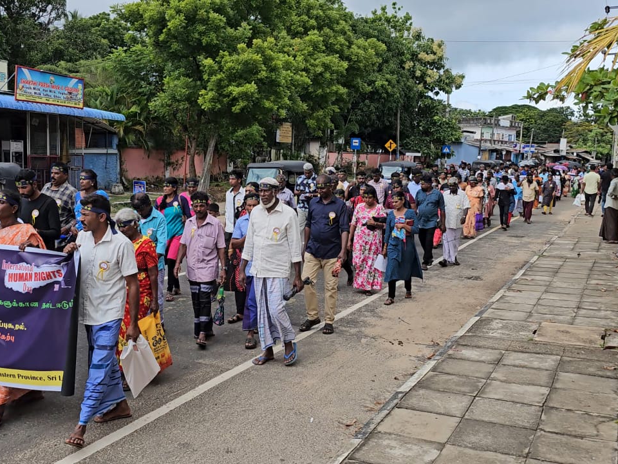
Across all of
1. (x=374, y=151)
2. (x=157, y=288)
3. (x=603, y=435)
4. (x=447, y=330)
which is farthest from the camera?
(x=374, y=151)

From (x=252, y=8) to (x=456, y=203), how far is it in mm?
14374

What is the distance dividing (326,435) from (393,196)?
543 cm

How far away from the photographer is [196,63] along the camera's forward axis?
22.4 meters

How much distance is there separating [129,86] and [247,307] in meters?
21.6

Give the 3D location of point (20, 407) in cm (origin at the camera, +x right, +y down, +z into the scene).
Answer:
(-232, 141, 503)

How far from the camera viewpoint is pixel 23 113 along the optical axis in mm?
22260

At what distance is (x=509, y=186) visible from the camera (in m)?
19.1

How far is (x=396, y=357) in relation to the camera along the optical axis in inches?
264

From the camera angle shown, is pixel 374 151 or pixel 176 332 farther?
pixel 374 151

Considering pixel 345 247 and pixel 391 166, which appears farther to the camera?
pixel 391 166

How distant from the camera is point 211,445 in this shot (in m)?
4.46

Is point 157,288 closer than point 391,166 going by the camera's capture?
Yes

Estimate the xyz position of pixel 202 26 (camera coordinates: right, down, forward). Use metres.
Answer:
(-3.54, -6.83, 21.06)

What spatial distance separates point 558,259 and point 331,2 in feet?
93.2

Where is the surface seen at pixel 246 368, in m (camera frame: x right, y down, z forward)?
(-0.62, 1.33, 6.23)

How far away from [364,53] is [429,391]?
31803mm

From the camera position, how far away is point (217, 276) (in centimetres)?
719

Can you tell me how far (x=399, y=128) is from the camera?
4490 centimetres

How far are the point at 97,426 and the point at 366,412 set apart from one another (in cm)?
210

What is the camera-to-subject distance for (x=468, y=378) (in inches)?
229

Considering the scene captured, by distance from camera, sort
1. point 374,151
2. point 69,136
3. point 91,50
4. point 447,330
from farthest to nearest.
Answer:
point 374,151 > point 91,50 > point 69,136 > point 447,330

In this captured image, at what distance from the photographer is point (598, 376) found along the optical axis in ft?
19.3
